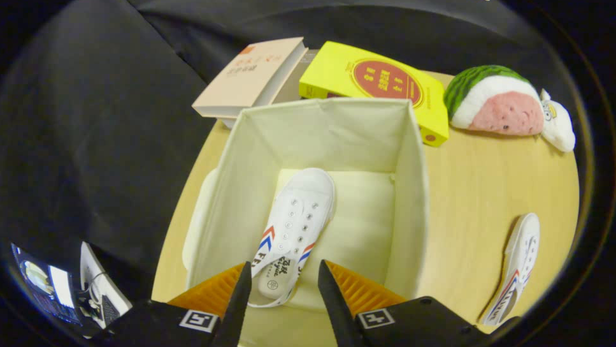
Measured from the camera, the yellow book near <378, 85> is 30 centimetres away.
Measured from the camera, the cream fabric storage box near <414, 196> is 18 centimetres away.
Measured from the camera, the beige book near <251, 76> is 34 centimetres away.
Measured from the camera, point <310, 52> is 40 centimetres away.
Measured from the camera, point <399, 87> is 31 centimetres away.
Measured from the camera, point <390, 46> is 41 centimetres away.
